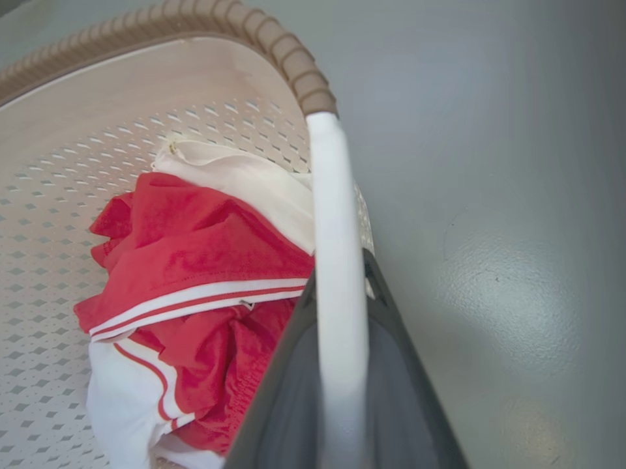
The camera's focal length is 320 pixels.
The distance from the camera to the spot at (536,167) is 18.9 cm.
The camera sees the spot at (190,356) at a depth of 17.3 cm.
Seen from the camera, the spot at (204,215) lies at a depth of 19.3 cm.
